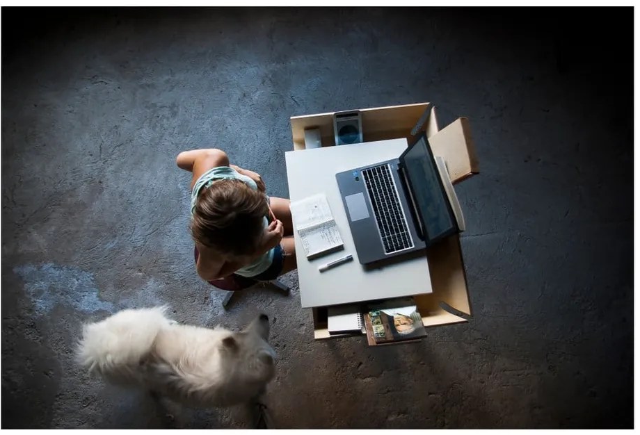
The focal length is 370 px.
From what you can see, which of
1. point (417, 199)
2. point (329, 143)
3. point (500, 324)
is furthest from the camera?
point (500, 324)

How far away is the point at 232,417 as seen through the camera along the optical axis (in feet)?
6.46

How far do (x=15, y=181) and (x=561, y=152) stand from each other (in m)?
3.34

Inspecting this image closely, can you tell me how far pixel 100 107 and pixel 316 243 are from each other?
1859 mm

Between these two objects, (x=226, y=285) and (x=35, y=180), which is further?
(x=35, y=180)

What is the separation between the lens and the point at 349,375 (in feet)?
6.60

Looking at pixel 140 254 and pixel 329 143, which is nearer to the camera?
pixel 329 143

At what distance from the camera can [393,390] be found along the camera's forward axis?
1.99 m

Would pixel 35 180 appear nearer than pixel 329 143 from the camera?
No

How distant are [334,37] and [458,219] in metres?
1.74

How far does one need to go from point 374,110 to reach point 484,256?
45.3 inches

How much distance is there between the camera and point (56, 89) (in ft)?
7.94

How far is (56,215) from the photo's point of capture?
2246 millimetres

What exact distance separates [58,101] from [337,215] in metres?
2.12

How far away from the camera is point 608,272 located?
83.7 inches

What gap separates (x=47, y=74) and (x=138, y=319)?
198 cm

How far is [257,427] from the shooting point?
5.48 ft

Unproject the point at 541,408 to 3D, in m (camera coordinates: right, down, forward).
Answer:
(1.17, 1.01, 1.97)

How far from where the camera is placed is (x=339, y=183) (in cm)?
152

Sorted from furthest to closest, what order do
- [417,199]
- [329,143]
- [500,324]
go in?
[500,324]
[329,143]
[417,199]

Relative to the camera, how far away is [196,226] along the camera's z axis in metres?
1.16

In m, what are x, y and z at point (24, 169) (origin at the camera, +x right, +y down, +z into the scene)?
(-1.84, -0.30, 2.31)

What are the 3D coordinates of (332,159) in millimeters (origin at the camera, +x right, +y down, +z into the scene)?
(54, -243, 1561)
